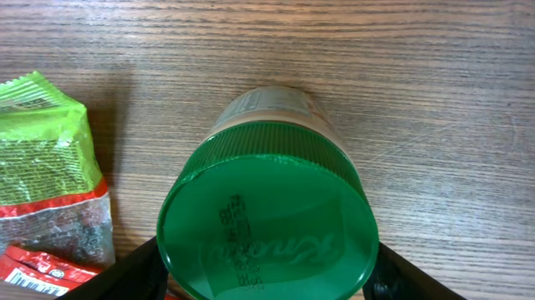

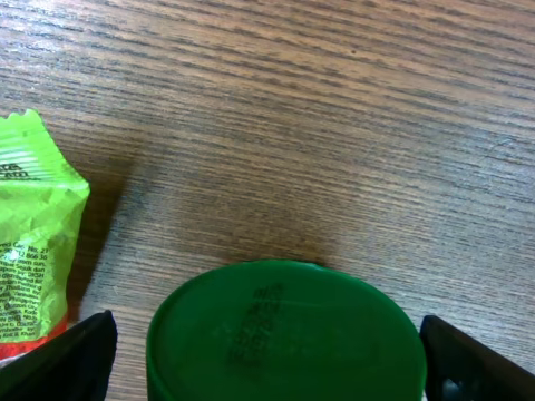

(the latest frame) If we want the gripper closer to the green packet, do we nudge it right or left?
left
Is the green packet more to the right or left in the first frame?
left
